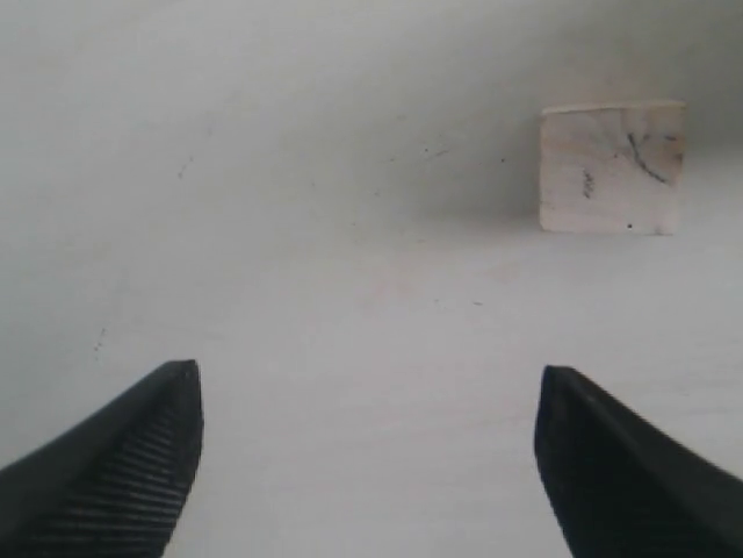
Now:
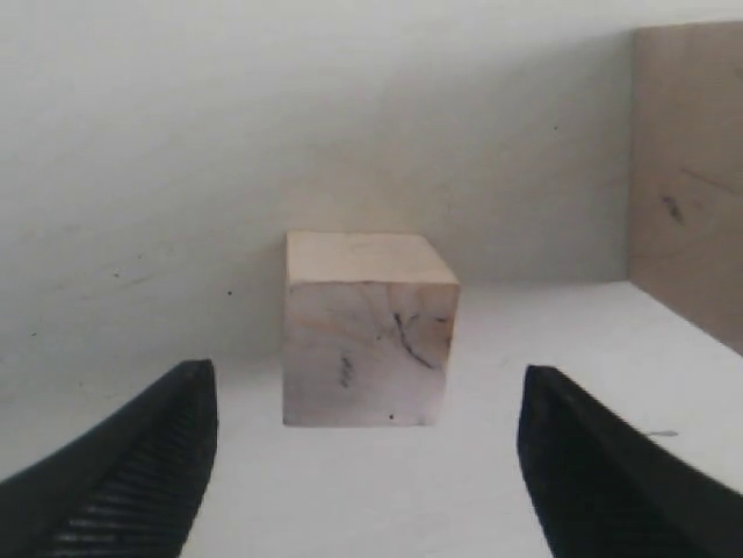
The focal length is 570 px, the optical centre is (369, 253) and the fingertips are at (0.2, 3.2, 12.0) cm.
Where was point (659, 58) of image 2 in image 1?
out of view
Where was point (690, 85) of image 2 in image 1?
out of view
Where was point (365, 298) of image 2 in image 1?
[602, 122]
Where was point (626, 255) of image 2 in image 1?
out of view
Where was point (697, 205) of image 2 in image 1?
out of view
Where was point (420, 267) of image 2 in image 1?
[652, 100]
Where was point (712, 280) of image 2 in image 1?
out of view
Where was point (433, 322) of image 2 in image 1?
[664, 140]
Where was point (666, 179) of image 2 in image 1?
out of view
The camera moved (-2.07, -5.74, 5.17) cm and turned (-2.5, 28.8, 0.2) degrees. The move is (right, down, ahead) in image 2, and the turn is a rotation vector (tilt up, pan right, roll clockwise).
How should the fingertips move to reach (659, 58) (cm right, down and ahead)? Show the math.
In image 1: out of view, so can't triangulate
Depth by eye ≈ 15.1 cm
Right of the camera = (x - centre x) × depth / focal length = (659 - 369) × 15.1 / 570 = 7.7 cm
Down from the camera = (y - centre y) × depth / focal length = (58 - 253) × 15.1 / 570 = -5.2 cm
Offset = (right, down, depth) - fingertips = (7.7, -5.2, 15.1) - (0.2, 3.2, 12.0) = (7.5, -8.4, 3.1) cm
Between the fingers? no
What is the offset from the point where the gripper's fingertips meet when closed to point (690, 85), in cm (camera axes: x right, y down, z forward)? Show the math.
In image 1: out of view, so can't triangulate
Depth by eye ≈ 14.2 cm
Right of the camera = (x - centre x) × depth / focal length = (690 - 369) × 14.2 / 570 = 8.0 cm
Down from the camera = (y - centre y) × depth / focal length = (85 - 253) × 14.2 / 570 = -4.2 cm
Offset = (right, down, depth) - fingertips = (8.0, -4.2, 14.2) - (0.2, 3.2, 12.0) = (7.8, -7.4, 2.2) cm
Between the fingers? no
